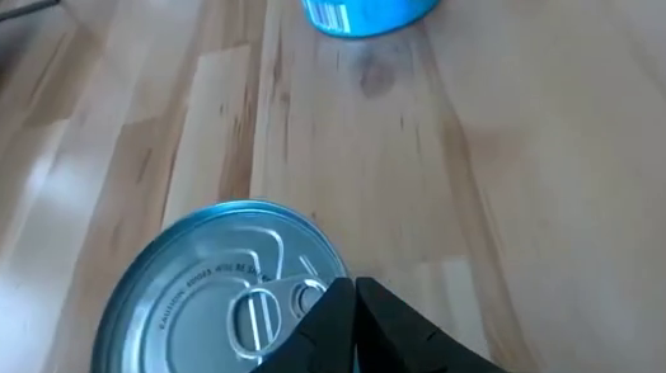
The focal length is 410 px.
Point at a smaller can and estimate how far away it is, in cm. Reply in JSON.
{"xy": [351, 15], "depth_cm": 21.8}
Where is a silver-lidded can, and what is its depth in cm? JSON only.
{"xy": [221, 286], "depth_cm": 13.7}
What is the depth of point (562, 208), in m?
0.15
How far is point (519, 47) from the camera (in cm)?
19.7
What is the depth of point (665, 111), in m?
0.16
